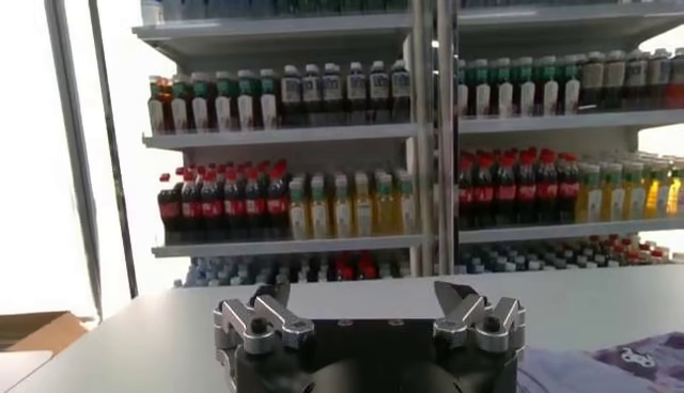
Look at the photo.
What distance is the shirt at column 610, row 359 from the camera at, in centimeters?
37.3 cm or so.
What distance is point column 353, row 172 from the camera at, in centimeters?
123.4 cm or so.
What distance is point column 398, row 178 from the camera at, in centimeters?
117.1 cm or so.
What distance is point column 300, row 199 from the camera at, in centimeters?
115.0 cm or so.
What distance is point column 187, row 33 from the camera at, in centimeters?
113.0 cm or so.
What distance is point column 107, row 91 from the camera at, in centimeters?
98.2 cm or so.
